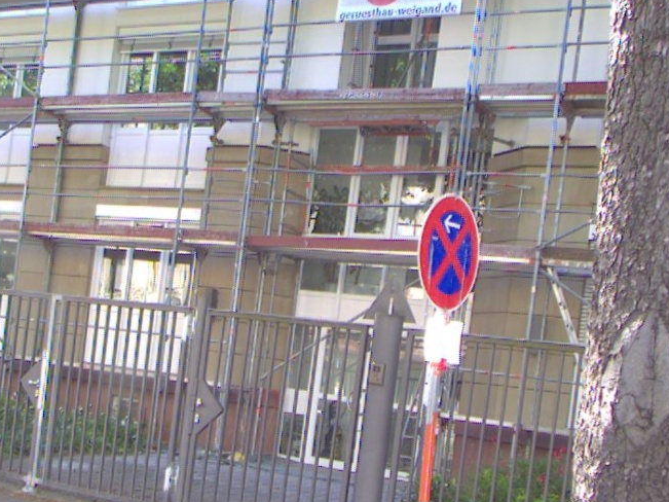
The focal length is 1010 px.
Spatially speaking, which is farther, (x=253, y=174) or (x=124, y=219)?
(x=124, y=219)

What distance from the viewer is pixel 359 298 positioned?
15.7m

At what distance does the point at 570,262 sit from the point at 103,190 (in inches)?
318

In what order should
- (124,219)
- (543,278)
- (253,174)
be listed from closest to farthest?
(543,278) < (253,174) < (124,219)

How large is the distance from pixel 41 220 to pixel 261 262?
4848mm

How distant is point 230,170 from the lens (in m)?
16.4

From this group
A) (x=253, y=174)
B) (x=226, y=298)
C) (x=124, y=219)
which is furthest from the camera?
(x=124, y=219)

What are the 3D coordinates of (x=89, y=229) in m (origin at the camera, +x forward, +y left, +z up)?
(16.01, 3.88, 0.33)

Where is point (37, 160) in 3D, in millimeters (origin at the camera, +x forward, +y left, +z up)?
(18028, 5308, 1546)

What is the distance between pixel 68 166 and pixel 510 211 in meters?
7.81

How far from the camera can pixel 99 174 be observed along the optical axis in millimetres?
17486

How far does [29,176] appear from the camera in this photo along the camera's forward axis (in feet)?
60.6

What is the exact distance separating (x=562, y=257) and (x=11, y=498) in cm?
723

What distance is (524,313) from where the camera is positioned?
46.2ft

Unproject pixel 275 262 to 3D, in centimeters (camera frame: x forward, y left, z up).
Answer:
(1608, 94, -20)

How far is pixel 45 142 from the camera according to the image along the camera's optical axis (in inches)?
712

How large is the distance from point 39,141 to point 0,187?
115 cm

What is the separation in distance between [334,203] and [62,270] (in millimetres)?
4862

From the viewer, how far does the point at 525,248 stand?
1390 cm

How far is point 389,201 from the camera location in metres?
15.8

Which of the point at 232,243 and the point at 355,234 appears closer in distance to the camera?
the point at 232,243

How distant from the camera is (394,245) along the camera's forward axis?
45.4 ft

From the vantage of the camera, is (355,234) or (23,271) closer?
(355,234)
